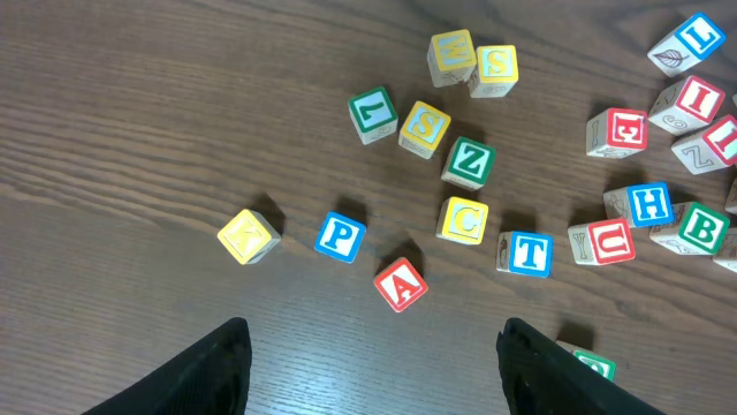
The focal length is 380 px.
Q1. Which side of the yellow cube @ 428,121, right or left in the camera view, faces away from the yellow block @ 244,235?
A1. right

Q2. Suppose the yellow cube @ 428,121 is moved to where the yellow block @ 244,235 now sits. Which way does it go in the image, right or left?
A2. left

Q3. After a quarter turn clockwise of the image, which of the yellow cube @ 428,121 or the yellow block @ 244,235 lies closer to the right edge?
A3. the yellow cube

